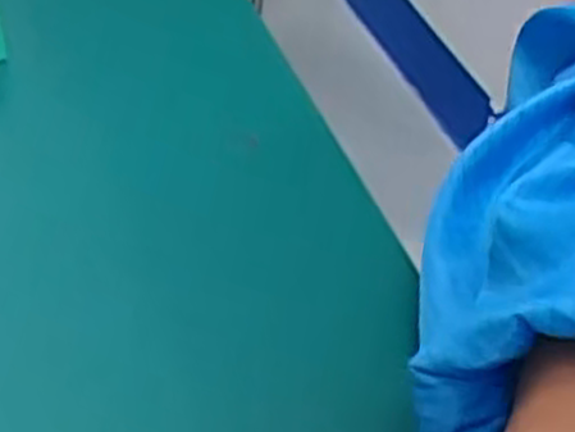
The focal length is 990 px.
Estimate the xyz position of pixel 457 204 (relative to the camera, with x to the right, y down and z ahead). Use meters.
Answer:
(0.064, -0.005, 0.388)

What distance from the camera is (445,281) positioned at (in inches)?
15.22

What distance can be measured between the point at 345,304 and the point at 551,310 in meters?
0.376

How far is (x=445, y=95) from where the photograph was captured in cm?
139.5

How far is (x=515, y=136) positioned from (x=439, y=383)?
0.111m

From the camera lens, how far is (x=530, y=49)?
1.421 feet

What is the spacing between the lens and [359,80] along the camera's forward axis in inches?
62.87

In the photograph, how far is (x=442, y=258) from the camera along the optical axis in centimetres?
39.0

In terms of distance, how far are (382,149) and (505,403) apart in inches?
50.02

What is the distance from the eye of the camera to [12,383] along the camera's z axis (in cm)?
71.0

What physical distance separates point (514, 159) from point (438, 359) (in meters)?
0.105

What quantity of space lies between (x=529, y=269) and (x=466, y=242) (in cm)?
6.4

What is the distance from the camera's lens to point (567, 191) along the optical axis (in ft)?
1.118

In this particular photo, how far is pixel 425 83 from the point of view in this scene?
4.661ft

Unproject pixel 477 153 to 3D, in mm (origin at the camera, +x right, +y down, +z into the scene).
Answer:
(70, -24, 385)

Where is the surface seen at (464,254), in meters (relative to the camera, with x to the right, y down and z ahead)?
(0.066, 0.014, 0.389)

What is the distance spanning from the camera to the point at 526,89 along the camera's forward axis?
44.2 cm
